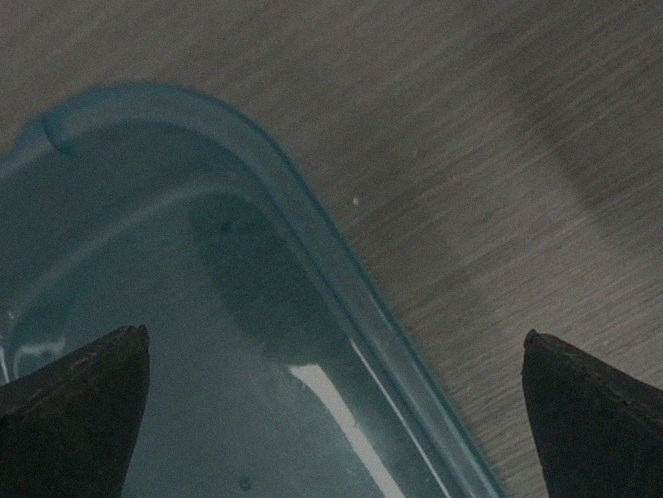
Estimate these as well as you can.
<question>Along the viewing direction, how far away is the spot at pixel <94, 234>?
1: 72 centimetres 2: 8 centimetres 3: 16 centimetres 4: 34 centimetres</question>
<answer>4: 34 centimetres</answer>
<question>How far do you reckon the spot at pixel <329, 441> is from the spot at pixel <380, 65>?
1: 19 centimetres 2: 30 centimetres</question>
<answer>1: 19 centimetres</answer>
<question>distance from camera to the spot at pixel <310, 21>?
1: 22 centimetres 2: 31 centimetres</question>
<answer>2: 31 centimetres</answer>
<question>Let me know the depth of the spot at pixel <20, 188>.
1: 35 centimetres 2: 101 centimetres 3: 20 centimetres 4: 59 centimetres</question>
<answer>1: 35 centimetres</answer>
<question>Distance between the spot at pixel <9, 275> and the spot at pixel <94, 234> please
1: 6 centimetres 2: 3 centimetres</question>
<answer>1: 6 centimetres</answer>
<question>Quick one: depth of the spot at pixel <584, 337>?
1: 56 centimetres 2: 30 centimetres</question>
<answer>2: 30 centimetres</answer>
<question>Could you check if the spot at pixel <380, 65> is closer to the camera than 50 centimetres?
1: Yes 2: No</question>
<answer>1: Yes</answer>
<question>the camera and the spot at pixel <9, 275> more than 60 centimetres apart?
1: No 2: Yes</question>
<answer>1: No</answer>
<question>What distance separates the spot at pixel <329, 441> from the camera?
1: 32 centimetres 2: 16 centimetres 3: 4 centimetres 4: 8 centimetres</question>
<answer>1: 32 centimetres</answer>
